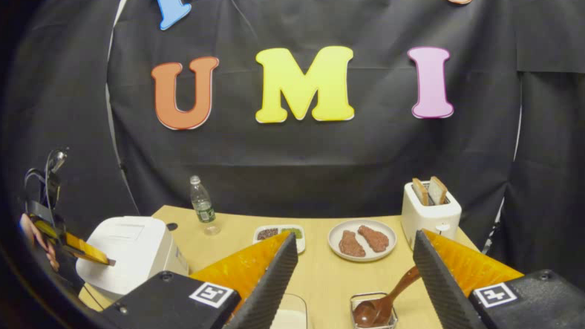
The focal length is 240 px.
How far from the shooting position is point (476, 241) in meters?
0.901

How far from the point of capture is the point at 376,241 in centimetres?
63.4

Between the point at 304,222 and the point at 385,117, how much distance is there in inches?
20.25

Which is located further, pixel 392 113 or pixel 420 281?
pixel 392 113

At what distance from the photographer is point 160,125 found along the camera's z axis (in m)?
0.884

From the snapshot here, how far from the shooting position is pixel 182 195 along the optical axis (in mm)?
975

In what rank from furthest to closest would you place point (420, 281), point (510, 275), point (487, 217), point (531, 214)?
point (487, 217) → point (531, 214) → point (420, 281) → point (510, 275)

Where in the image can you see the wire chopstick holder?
[373, 320]

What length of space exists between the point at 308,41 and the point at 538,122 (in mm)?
1027

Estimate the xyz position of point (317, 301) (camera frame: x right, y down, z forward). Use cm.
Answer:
(3.2, 36.1, 47.1)

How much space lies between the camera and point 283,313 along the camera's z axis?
0.434 metres

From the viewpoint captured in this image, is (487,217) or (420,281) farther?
(487,217)

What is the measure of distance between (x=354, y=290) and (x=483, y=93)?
95.3cm

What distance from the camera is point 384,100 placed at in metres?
0.784

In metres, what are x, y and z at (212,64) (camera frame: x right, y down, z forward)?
(-0.330, -0.411, 0.810)

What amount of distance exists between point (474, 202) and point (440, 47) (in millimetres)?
799

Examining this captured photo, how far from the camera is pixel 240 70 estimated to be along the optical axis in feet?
2.678

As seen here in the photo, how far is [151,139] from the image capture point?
2.957 ft
